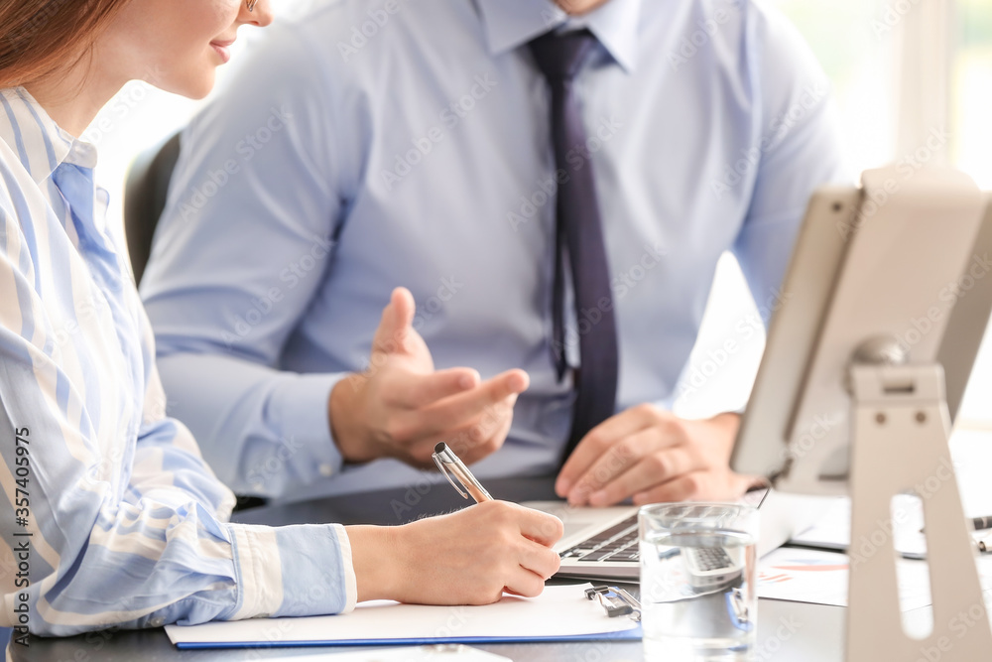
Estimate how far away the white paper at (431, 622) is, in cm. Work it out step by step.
Edge pixels: (165, 631), (636, 613)
Real span ≈ 31.4 cm
Apparent span = √((636 − 165)² + (631 − 613)²) = 471 px
Focal length ≈ 2540 px
Depth = focal length × real span / apparent span = 2540 × 31.4 / 471 = 169.3 cm
